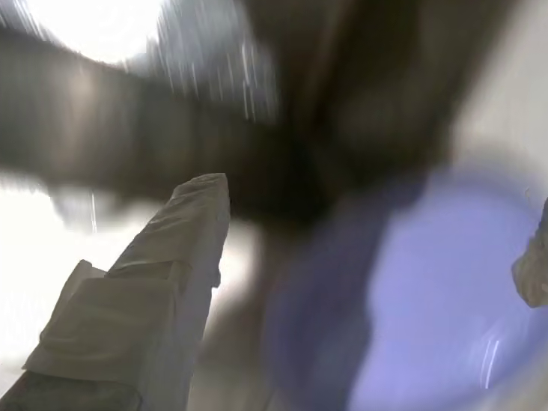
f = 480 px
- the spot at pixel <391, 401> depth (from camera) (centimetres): 32
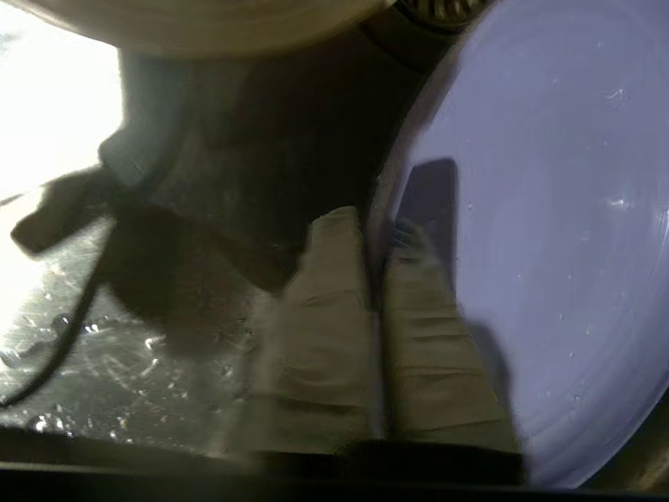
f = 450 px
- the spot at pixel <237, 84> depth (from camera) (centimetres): 16
